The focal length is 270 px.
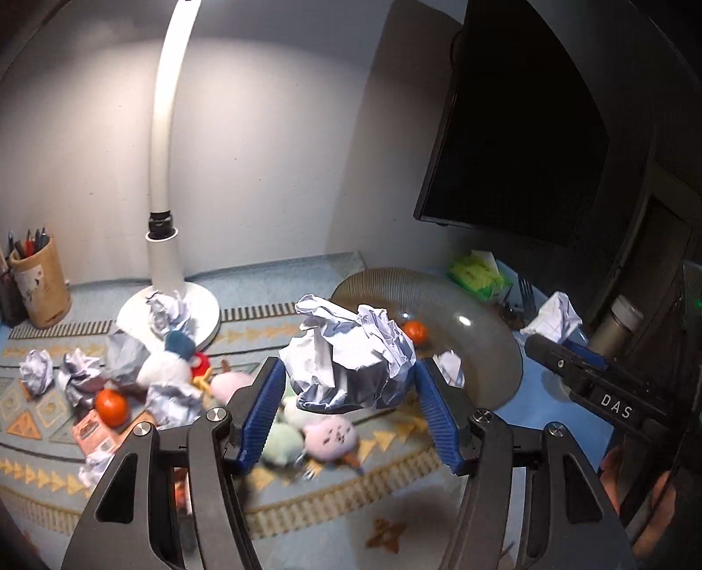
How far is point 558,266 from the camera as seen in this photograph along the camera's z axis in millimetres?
574

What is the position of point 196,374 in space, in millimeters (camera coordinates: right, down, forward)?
(-168, 90, 255)

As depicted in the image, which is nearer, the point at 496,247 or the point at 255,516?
the point at 255,516

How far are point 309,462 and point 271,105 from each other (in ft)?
1.433

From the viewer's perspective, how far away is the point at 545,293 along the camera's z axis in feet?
1.718

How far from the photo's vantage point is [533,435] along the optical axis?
6.2cm

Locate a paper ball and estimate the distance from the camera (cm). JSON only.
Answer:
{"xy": [351, 364], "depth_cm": 10.0}

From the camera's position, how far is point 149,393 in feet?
0.625

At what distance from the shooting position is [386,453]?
244mm

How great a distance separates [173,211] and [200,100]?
0.166m

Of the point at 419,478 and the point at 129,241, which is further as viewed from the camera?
the point at 129,241

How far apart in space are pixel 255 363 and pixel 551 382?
50.4 centimetres

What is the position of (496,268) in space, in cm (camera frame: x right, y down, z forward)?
(34.6, -5.6, 55.9)

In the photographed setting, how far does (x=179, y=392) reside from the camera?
0.661ft

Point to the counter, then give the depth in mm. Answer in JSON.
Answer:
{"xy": [307, 496], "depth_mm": 191}

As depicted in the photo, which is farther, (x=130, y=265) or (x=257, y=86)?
(x=130, y=265)

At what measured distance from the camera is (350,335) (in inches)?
4.34

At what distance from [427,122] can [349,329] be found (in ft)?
1.506

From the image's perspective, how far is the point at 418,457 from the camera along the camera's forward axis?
0.799 ft
